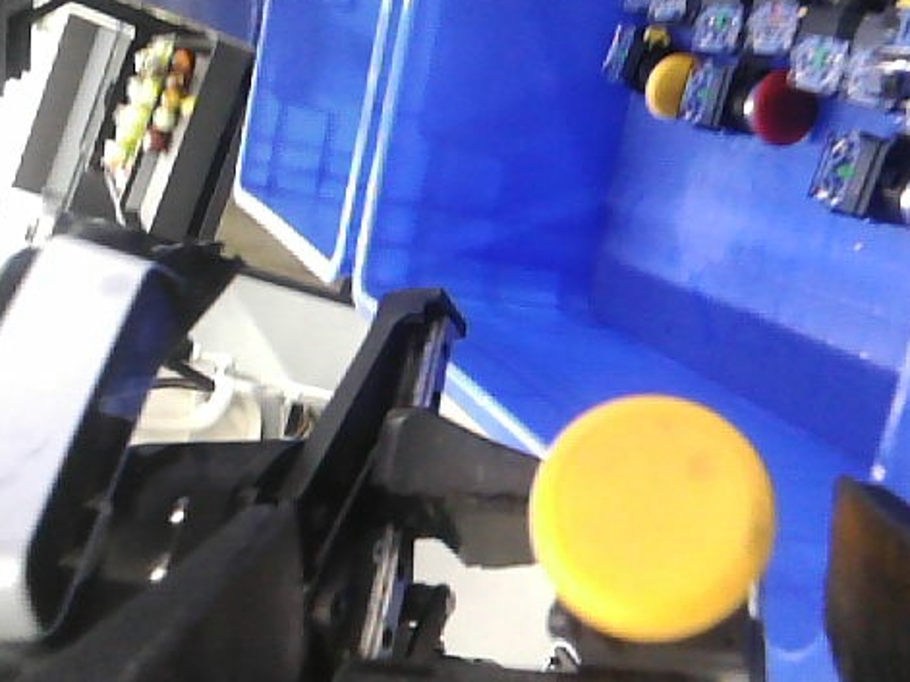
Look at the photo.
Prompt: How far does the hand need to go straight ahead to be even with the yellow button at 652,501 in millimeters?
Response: about 22 millimeters

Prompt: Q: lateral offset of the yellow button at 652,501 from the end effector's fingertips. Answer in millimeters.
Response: right by 13 millimeters

